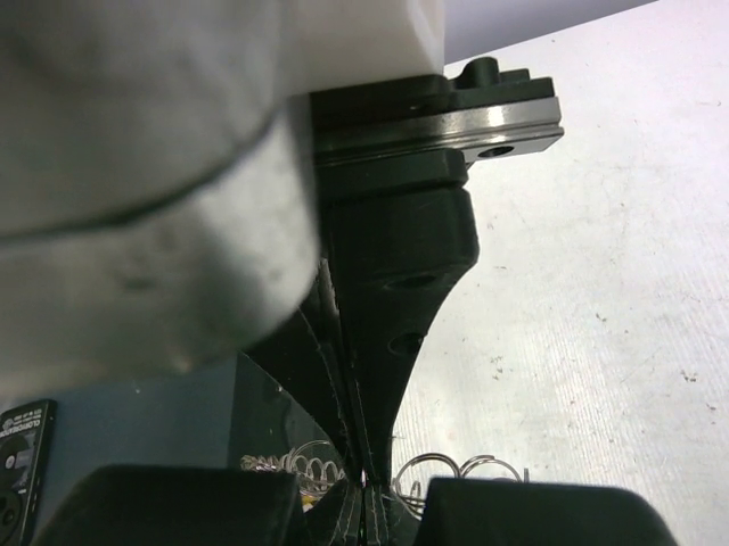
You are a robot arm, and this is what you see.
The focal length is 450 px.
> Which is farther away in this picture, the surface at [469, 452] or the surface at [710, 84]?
surface at [710, 84]
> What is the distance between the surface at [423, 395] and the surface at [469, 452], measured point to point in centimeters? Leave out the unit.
6.4
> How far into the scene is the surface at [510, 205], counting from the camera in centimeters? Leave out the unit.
47.8
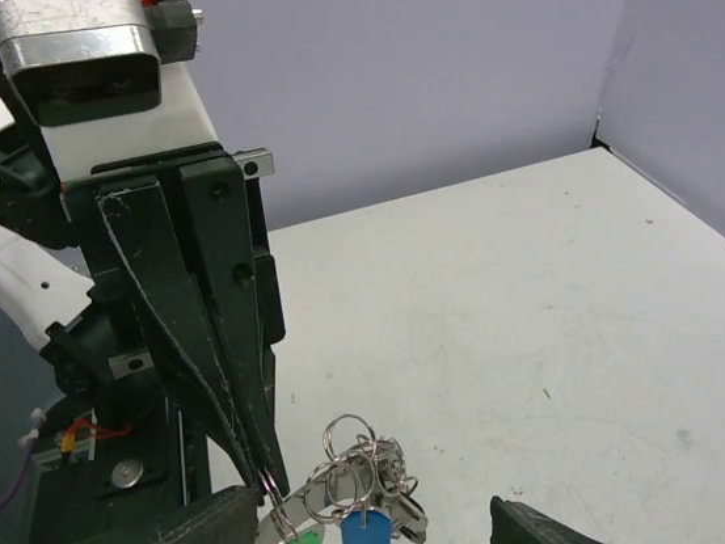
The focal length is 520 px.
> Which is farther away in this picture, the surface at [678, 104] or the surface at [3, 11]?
surface at [678, 104]
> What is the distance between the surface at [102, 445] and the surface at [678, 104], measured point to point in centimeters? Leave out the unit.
84.4
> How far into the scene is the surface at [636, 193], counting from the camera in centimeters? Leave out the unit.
75.2
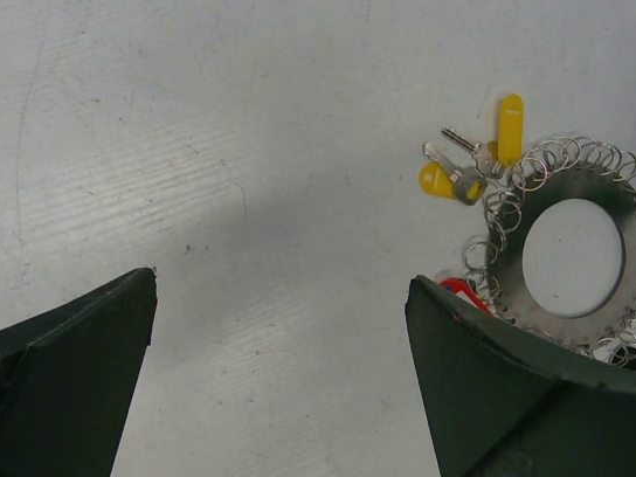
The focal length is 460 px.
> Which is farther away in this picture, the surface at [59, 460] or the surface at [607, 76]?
surface at [607, 76]
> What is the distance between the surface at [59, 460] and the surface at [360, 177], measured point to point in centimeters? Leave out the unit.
24.1
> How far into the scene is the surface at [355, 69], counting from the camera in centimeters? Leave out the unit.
29.5
